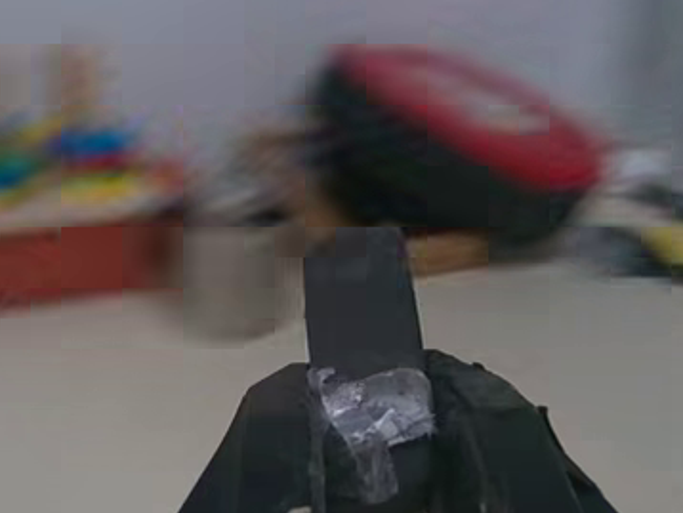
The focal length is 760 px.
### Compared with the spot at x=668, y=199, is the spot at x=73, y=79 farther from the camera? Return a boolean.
false

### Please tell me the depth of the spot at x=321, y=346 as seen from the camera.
93 millimetres

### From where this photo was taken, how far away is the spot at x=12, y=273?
430 millimetres

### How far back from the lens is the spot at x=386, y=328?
93 millimetres

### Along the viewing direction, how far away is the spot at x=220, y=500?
67 millimetres

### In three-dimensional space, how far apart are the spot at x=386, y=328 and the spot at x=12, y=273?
391 millimetres

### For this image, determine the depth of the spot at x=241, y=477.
69 millimetres

